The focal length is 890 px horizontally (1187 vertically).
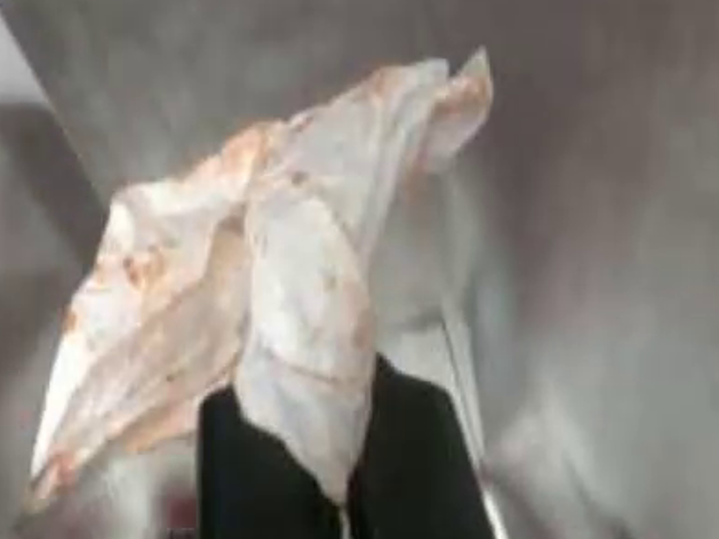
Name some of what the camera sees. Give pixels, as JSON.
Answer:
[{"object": "crumpled white tissue", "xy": [228, 259]}]

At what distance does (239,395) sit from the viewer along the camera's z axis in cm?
11.8

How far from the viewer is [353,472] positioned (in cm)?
11.5

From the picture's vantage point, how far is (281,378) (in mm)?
116

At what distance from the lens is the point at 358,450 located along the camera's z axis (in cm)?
11.7
